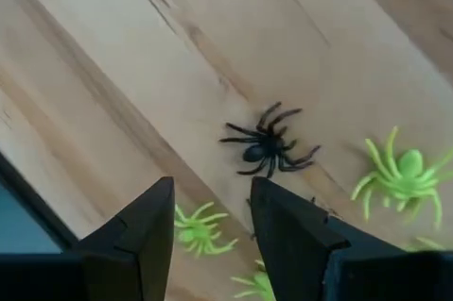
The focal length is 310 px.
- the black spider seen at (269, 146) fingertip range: 2.6 centimetres.
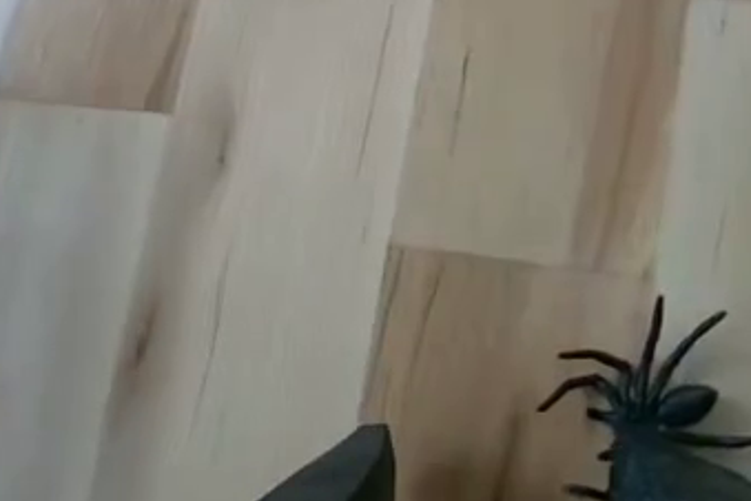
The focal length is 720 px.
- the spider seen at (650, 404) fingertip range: 2.5 centimetres.
